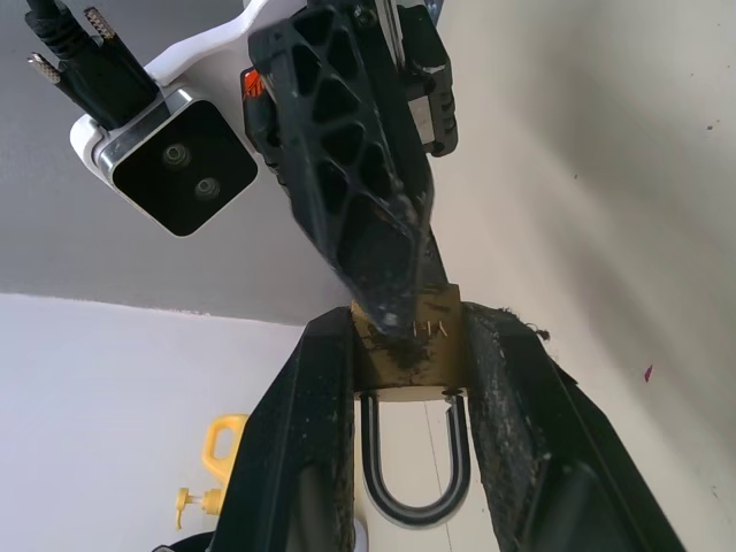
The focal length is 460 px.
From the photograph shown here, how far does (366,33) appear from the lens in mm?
89

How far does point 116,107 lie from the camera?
0.129 m

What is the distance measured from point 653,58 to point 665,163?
0.055 m

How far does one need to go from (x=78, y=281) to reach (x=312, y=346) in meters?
0.863

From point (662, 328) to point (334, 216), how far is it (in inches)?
6.70

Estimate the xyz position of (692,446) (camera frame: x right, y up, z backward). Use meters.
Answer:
(0.121, -0.063, -0.166)

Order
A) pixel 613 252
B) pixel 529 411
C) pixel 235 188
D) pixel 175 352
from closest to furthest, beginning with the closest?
pixel 529 411, pixel 235 188, pixel 613 252, pixel 175 352

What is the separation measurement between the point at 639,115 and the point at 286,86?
0.648ft

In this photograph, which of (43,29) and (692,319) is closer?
(43,29)

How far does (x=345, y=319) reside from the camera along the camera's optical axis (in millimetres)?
86

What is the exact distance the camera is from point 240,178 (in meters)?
0.159

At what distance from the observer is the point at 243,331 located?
87.6 cm

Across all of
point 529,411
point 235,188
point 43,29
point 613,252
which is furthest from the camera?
point 613,252

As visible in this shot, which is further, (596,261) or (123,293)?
(123,293)

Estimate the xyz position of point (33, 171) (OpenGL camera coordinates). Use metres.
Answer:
(-0.469, 0.149, -0.628)

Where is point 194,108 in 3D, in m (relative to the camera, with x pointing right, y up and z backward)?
(-0.051, 0.050, -0.133)

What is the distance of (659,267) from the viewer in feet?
0.630

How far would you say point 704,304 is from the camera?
0.555ft

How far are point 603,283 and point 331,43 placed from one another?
7.51 inches

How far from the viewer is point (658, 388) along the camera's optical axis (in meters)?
0.184

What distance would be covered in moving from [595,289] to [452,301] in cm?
17.1

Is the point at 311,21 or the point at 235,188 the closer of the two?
the point at 311,21

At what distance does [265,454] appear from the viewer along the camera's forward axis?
60mm
